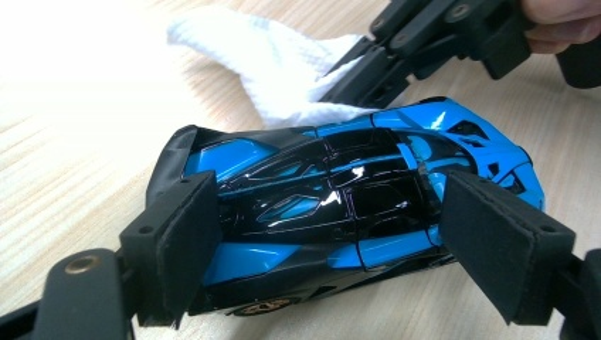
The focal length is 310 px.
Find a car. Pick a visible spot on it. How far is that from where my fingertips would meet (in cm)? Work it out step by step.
Where the fingertips would meet: pixel (328, 187), depth ≈ 11.2 cm
Car: pixel (330, 189), depth ≈ 10.3 cm
Forward = object depth - fingertip depth = 10.3 - 11.2 = -0.9 cm
Right of the fingertips ≈ 0.0 cm
Down from the fingertips ≈ 0.0 cm
Distance = sqrt(forward^2 + right^2 + down^2) = sqrt((-0.9)^2 + 0.0^2 + 0.0^2) = 0.9 cm
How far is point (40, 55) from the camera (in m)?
0.190
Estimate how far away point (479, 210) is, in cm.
7.2
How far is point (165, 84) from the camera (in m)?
0.176
